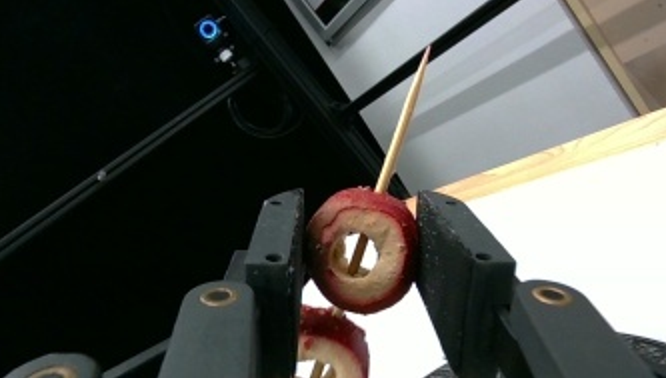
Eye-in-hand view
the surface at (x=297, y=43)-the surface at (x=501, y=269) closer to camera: the surface at (x=501, y=269)
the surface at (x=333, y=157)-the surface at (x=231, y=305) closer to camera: the surface at (x=231, y=305)
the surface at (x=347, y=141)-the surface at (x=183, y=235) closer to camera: the surface at (x=183, y=235)
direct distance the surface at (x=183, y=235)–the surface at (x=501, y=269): 1.23 m
